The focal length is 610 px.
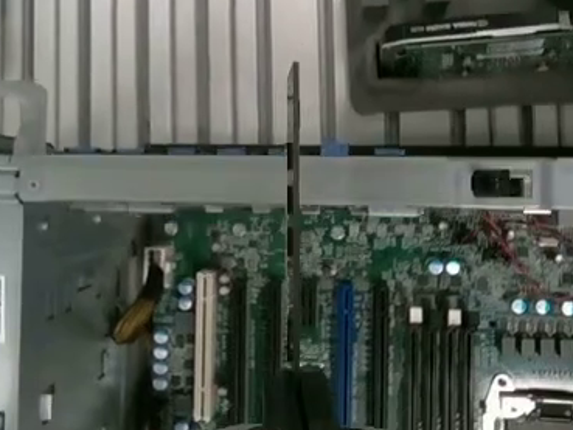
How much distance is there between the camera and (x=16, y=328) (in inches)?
9.05

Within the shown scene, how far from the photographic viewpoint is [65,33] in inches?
15.39

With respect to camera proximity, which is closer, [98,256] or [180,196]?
[180,196]

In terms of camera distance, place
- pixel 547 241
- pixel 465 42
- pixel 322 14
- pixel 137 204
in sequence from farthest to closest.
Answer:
pixel 322 14 → pixel 547 241 → pixel 465 42 → pixel 137 204

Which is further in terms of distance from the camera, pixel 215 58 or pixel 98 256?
pixel 215 58

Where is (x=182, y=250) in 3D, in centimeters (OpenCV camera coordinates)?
(-6.4, 2.2, 37.5)

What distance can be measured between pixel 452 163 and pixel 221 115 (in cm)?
20.8

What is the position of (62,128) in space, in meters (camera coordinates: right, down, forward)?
(-0.148, -0.057, 0.393)

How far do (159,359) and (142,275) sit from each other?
5.1cm

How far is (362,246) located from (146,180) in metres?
0.18

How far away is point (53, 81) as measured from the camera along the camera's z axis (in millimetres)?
393

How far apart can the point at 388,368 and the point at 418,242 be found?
7.5 centimetres

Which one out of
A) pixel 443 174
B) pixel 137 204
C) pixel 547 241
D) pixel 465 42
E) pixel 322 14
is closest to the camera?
pixel 443 174

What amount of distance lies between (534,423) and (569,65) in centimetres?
19.9

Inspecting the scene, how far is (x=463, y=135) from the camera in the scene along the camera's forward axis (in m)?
0.38

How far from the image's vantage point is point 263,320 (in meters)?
0.37

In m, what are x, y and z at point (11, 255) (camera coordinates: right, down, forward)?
(-0.105, 0.015, 0.229)

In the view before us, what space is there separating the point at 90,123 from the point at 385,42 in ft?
0.66

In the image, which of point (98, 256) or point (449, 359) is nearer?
point (98, 256)

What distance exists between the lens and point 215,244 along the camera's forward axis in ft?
1.22

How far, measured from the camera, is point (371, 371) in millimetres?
369

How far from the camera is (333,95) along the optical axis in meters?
0.38

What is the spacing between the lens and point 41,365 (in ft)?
0.82
